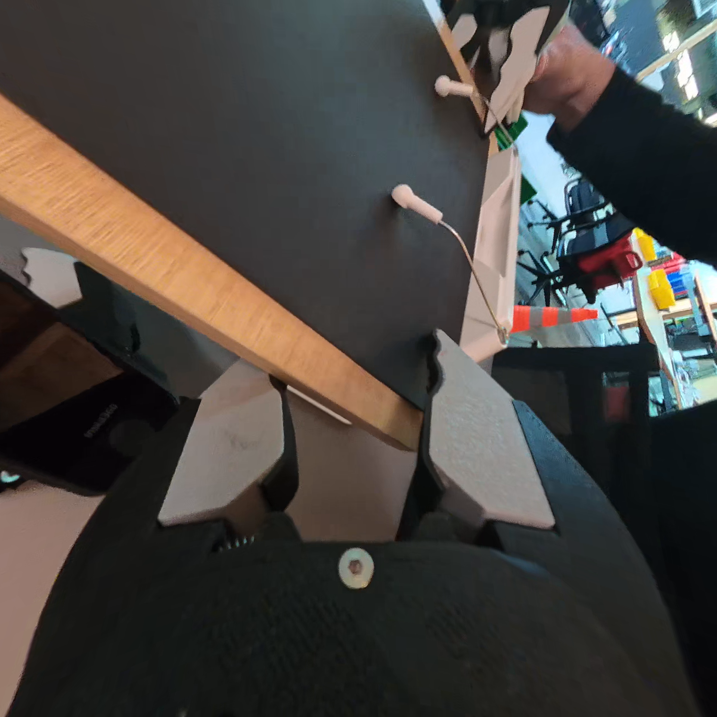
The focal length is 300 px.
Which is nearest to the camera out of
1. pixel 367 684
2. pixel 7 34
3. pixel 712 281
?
pixel 367 684

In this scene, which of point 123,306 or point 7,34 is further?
point 123,306

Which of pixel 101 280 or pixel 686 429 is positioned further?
pixel 686 429

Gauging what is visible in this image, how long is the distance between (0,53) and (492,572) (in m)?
0.135

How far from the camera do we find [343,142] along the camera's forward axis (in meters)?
0.129

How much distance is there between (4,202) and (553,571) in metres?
0.123

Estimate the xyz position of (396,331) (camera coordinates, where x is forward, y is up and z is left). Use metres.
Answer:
(0.130, 0.012, -0.016)

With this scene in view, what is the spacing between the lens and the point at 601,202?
9.301ft

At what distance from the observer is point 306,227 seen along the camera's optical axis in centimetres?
10.7

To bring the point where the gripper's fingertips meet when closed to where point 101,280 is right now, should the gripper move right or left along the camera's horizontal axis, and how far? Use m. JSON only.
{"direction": "left", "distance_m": 0.139}

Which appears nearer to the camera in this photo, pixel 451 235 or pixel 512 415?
pixel 512 415

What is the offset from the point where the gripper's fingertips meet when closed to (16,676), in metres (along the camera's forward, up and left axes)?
(0.007, -0.183, 0.181)

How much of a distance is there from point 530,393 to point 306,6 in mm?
538

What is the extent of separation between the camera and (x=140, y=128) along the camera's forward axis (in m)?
0.076

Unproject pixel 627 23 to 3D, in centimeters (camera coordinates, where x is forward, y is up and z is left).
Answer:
(412.0, 459.0, -368.5)

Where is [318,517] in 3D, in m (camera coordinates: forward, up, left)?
(0.283, -0.149, 0.038)

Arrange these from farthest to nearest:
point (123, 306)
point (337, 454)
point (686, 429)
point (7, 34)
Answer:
point (686, 429), point (337, 454), point (123, 306), point (7, 34)

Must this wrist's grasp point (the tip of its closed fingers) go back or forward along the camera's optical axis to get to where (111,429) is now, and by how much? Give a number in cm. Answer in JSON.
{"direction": "back", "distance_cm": 4.7}

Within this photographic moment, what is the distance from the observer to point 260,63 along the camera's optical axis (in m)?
0.106

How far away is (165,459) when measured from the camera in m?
0.072

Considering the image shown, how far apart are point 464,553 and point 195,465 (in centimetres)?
6.0

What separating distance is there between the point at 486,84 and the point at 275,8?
0.834 ft

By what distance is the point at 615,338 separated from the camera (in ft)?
15.314

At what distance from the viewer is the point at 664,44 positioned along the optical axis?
4105 millimetres

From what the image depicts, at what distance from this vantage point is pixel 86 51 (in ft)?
0.231

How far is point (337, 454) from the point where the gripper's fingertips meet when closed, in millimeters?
196

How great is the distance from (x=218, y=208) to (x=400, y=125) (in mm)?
133
